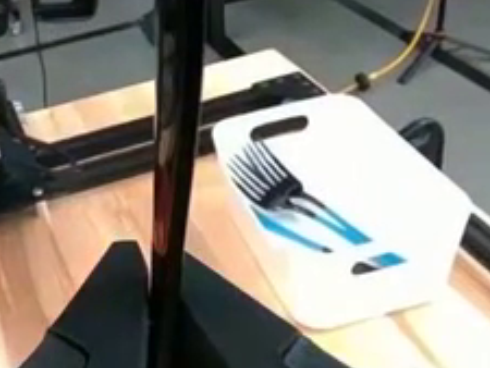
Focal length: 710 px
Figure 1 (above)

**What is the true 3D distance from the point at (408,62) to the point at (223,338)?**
Around 277.6cm.

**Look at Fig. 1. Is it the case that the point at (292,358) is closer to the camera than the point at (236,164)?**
Yes.

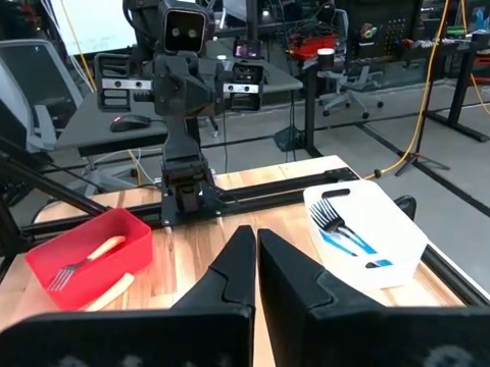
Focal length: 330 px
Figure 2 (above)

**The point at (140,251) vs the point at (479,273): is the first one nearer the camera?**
Yes.

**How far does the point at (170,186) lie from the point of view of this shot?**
Around 66.6cm.

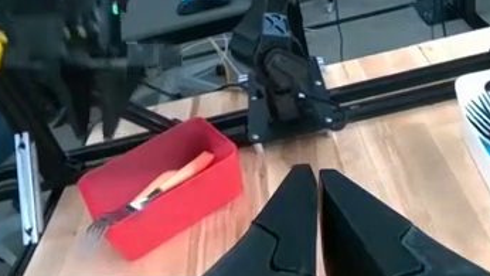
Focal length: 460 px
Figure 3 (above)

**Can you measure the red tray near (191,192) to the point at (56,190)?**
Around 28.1cm.

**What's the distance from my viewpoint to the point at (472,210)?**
Around 48.2cm.

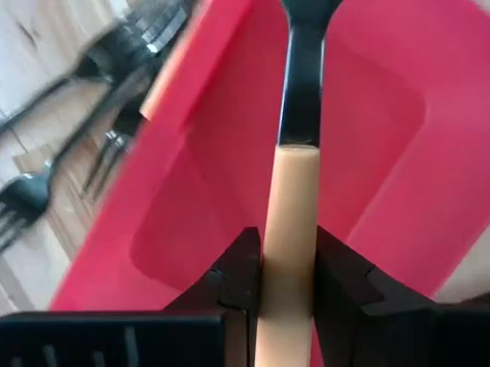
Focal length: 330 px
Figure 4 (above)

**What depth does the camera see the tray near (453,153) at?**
Around 18.1cm.

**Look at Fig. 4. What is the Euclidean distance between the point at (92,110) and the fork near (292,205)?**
Around 13.4cm.

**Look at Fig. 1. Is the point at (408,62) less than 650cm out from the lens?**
Yes.

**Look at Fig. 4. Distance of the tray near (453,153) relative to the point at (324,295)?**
Around 15.1cm.

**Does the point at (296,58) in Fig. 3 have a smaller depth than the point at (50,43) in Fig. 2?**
Yes.

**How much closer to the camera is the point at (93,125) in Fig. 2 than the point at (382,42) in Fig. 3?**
151.2cm.

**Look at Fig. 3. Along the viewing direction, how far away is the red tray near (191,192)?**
Around 56.0cm.

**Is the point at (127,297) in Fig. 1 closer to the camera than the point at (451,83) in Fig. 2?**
Yes.

